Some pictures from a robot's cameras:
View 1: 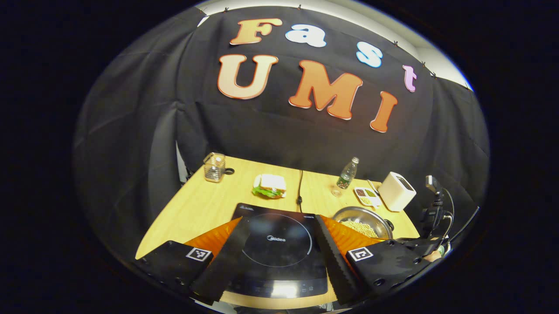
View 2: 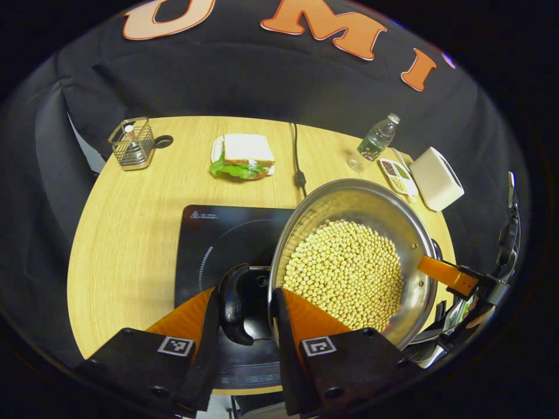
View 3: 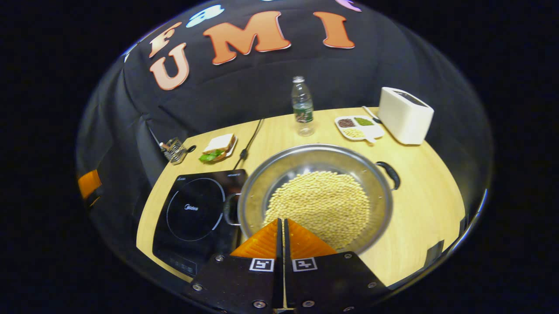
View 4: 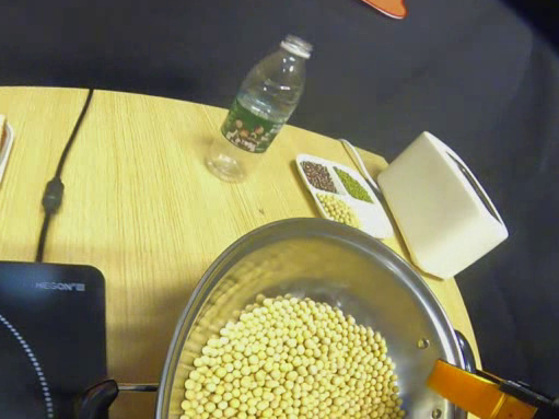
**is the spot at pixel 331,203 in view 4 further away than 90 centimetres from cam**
No

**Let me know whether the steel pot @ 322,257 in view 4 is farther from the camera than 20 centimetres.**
Yes

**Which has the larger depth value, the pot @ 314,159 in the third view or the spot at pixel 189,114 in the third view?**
The spot at pixel 189,114 in the third view, I'd say.

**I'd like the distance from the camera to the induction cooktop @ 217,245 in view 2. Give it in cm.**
It's roughly 23.7 centimetres from the lens.

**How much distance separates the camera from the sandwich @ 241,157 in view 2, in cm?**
35.1 centimetres, roughly.

